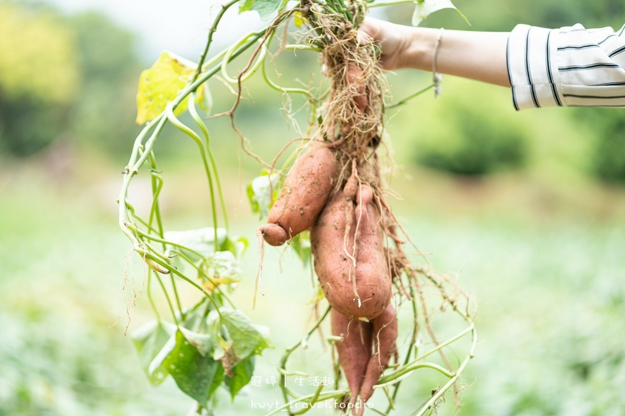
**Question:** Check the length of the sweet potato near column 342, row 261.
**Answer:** about 128 mm

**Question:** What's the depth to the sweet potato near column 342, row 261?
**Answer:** about 782 mm

